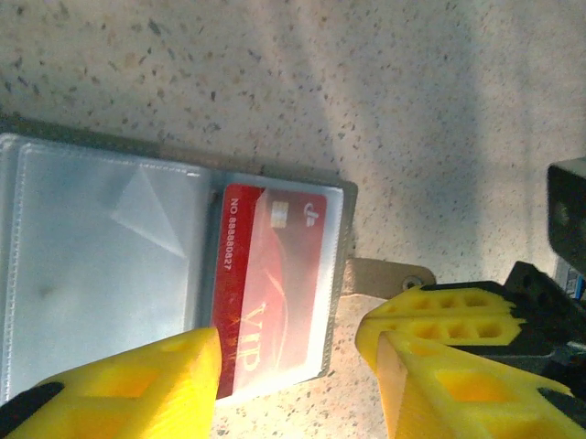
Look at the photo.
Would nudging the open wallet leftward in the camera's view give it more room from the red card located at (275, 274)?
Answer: yes
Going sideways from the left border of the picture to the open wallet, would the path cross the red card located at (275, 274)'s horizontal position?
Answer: no
